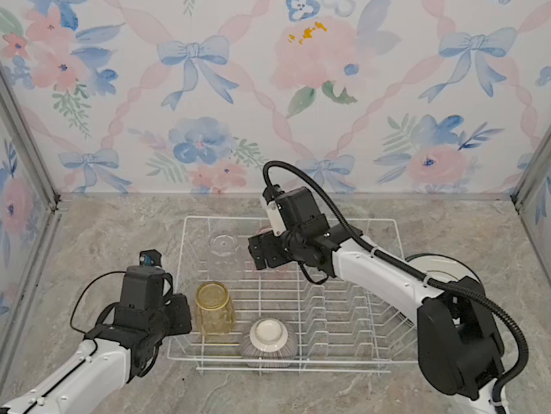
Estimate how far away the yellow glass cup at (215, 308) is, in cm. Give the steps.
Edge pixels: (215, 281), (215, 335)
Actual span ≈ 10.2 cm
Apparent span = 335 − 281 = 54 px
Focal length ≈ 490 px
Depth = focal length × actual span / apparent span = 490 × 10.2 / 54 = 92.6 cm
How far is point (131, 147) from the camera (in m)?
1.15
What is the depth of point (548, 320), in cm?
101.9
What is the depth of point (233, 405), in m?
0.90
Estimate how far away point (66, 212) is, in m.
1.21
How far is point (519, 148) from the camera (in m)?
1.16
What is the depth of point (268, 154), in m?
1.17
